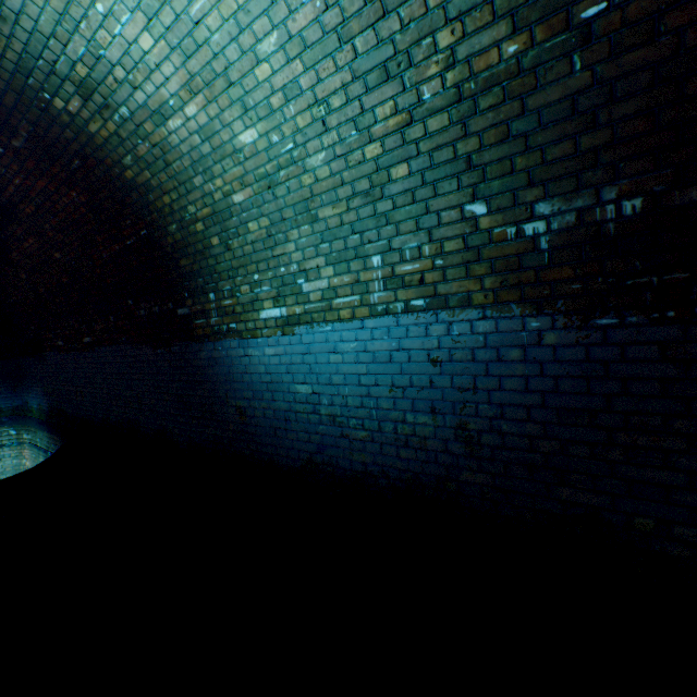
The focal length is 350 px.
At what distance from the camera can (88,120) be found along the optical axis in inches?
132

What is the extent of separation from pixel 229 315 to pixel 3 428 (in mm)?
10107

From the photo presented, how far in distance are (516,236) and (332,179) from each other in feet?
4.68

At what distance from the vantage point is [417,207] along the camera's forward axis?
240 centimetres

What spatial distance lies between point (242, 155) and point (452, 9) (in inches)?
73.2

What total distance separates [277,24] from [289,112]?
481mm

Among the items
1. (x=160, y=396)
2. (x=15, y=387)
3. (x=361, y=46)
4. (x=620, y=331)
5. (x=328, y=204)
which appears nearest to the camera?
(x=620, y=331)

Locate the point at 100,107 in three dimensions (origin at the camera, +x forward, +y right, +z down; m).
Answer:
(3.20, -2.27, -2.21)

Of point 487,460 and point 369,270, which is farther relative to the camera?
point 369,270

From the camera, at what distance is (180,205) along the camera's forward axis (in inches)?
146

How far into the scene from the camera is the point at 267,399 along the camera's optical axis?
3590mm

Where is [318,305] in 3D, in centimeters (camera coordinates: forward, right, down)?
(306, -26, -38)

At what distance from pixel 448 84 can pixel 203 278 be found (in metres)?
3.07

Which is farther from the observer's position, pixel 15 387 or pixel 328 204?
pixel 15 387

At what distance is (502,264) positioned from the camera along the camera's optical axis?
7.07 ft

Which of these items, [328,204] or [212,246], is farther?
[212,246]

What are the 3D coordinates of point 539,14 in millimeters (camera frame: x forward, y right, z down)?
(1714, 940, -1642)

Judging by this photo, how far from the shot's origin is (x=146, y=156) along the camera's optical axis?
3.48 m

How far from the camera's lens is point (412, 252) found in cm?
248

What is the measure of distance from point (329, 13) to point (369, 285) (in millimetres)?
1667

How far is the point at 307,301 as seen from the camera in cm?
313

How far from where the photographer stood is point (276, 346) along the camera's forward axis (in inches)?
135

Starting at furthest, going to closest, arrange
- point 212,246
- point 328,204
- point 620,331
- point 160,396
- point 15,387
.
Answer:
point 15,387, point 160,396, point 212,246, point 328,204, point 620,331
